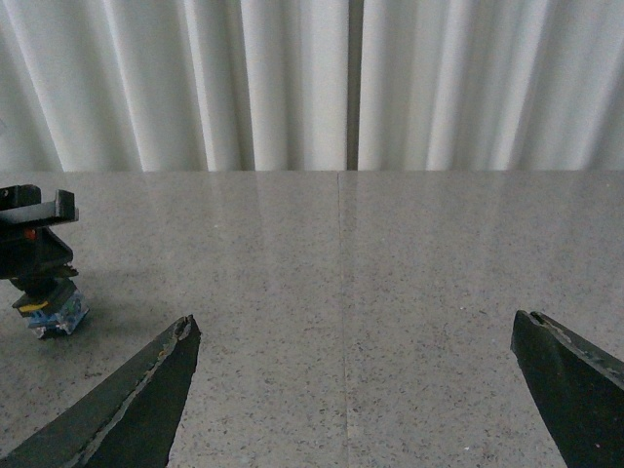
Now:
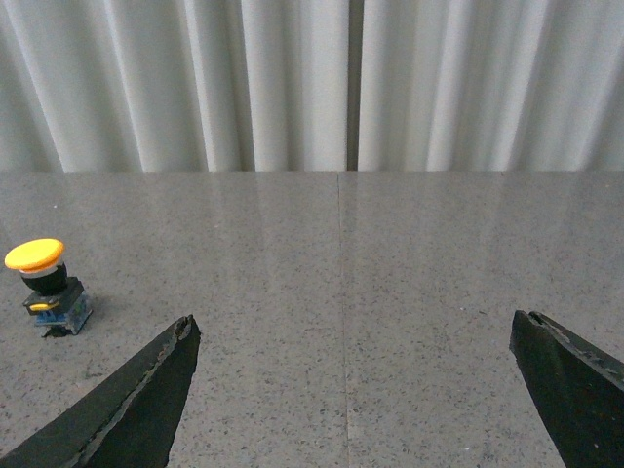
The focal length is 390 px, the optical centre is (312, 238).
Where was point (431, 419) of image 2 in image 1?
[431, 419]
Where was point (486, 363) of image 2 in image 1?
[486, 362]
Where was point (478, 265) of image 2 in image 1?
[478, 265]
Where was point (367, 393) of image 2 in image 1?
[366, 392]
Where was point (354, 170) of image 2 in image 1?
[354, 169]
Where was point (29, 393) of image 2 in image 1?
[28, 393]
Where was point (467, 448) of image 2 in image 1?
[467, 448]
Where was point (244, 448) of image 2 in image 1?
[243, 447]
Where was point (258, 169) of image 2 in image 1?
[258, 168]
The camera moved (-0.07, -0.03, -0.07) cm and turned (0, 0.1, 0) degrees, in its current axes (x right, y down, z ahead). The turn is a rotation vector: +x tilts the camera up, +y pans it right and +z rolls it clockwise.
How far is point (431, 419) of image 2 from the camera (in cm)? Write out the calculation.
In image 1: (431, 419)
Lens distortion: small
Corrected for the turn = (431, 419) rotated by (0, -0.1, 0) degrees = (430, 419)
Disparity in x = 430 - 431 = -1 px, too small to triangulate
Estimated depth ≈ 25.0 cm
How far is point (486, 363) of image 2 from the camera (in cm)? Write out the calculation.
In image 1: (486, 362)
Lens distortion: small
Corrected for the turn = (486, 362) rotated by (0, -0.1, 0) degrees = (485, 362)
Disparity in x = 485 - 486 = -1 px, too small to triangulate
Estimated depth ≈ 29.0 cm
